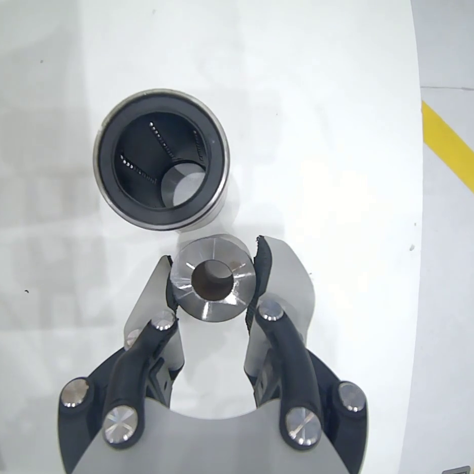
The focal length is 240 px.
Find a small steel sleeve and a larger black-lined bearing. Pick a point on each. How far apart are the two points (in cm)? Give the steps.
Small steel sleeve: at (234, 288), depth ≈ 10.3 cm
Larger black-lined bearing: at (162, 159), depth ≈ 13.6 cm
Gap across the image ≈ 7.8 cm
Depth gap = 13.6 - 10.3 = 3.3 cm
Straight-line distance = sqrt(gap across the image^2 + depth gap^2) = sqrt(7.8^2 + 3.3^2) = 8.5 cm
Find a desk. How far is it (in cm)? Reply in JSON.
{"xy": [336, 151], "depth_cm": 15.0}
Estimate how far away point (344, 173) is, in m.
0.151
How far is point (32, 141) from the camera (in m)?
0.156
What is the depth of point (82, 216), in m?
0.161
